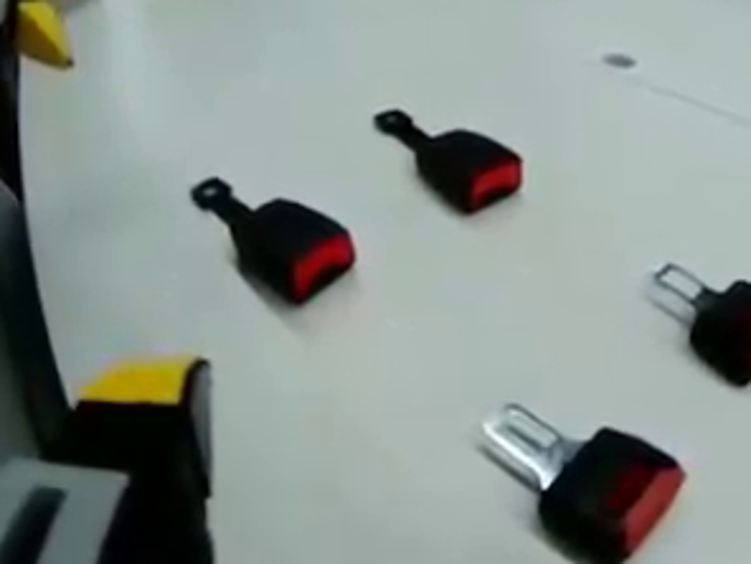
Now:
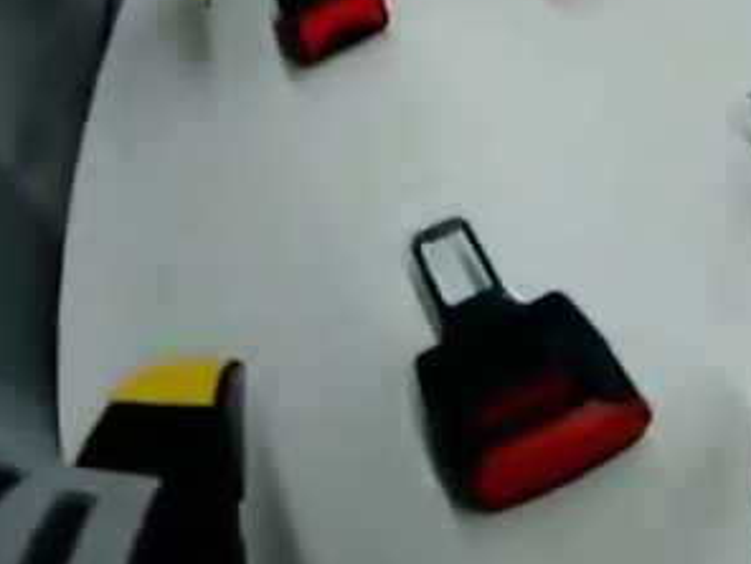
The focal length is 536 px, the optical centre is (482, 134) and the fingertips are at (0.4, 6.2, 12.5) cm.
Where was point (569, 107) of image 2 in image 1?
[525, 309]
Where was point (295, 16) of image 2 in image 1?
[281, 261]
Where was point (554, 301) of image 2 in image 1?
[605, 432]
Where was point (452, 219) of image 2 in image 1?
[506, 405]
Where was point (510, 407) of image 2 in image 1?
[619, 494]
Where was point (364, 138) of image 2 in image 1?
[380, 362]
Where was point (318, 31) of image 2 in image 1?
[306, 274]
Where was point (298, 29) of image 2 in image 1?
[288, 273]
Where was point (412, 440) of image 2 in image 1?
[542, 548]
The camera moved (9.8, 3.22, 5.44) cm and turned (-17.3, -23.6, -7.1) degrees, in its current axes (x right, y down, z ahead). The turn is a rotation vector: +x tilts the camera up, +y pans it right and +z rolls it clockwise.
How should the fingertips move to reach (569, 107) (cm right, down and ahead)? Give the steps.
In image 1: (525, 309)
Lens distortion: small
With the camera's turn undone = (525, 309) rotated by (17.3, 23.6, 7.1) degrees = (746, 168)
Disparity in x = 746 - 569 = 177 px
Pixels from centre = 746 - 482 = 264 px
Depth = (focal length * move right - pixels from centre * move ahead) / disparity = (536 * 9.8 - 264 * 5.44) / 177 = (5252.8 - 1436.16) / 177 = 3816.64 / 177 = 21.6 cm
Right of the camera = (x - centre x) * depth / focal length = (569 - 482) * 21.6 / 536 = 3.5 cm
Down from the camera = (y - centre y) * depth / focal length = (107 - 134) * 21.6 / 536 = -1.1 cm
Offset = (right, down, depth) - fingertips = (3.5, -1.1, 21.6) - (0.4, 6.2, 12.5) = (3.1, -7.3, 9.1) cm
Between the fingers? no
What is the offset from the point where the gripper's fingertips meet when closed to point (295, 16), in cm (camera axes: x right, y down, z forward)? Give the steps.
In image 1: (281, 261)
Lens distortion: significant, but it mostly cancels in the depth
With the camera's turn undone = (281, 261) rotated by (17.3, 23.6, 7.1) degrees = (510, 82)
Disparity in x = 510 - 295 = 215 px
Pixels from centre = 510 - 482 = 28 px
Depth = (focal length * move right - pixels from centre * move ahead) / disparity = (536 * 9.8 - 28 * 5.44) / 215 = (5252.8 - 152.32) / 215 = 5100.48 / 215 = 23.7 cm
Right of the camera ≈ -8.8 cm
Down from the camera ≈ -5.6 cm
Offset = (right, down, depth) - fingertips = (-8.8, -5.6, 23.7) - (0.4, 6.2, 12.5) = (-9.2, -11.8, 11.2) cm
Between the fingers? no
